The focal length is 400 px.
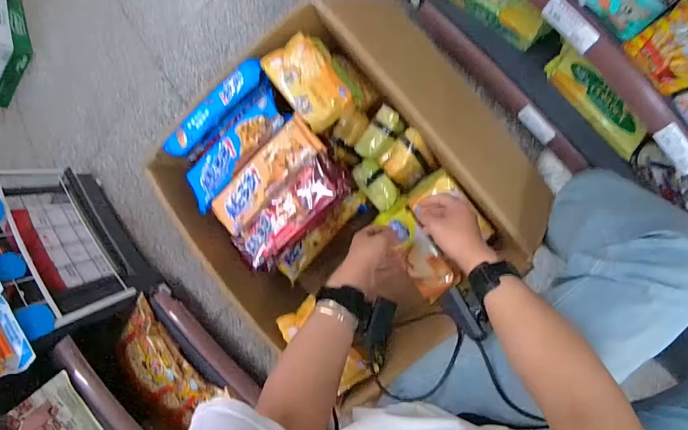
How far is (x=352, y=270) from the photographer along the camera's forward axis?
507 millimetres

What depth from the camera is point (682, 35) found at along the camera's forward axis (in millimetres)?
252

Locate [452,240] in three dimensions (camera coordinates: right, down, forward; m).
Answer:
(0.128, 0.031, 0.462)

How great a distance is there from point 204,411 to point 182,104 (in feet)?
2.632

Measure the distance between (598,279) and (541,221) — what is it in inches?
10.43

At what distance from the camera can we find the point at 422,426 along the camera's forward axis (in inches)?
12.15

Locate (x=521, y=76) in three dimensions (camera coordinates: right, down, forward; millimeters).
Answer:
(322, -258, 652)

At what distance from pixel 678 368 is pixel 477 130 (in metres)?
0.530

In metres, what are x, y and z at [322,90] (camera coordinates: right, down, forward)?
(-0.040, -0.193, 0.610)

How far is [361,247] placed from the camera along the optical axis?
538mm

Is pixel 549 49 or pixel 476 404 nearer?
pixel 476 404

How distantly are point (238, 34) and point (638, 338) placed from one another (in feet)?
3.250

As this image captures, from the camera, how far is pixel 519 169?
59.7cm

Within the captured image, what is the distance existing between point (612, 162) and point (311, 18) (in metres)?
0.616

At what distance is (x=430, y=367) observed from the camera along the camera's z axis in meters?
0.471

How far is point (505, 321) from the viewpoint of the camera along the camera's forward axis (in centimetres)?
36.3

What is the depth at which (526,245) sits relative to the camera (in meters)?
0.541

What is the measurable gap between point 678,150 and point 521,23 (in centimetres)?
34.4

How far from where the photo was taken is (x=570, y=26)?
39.6cm
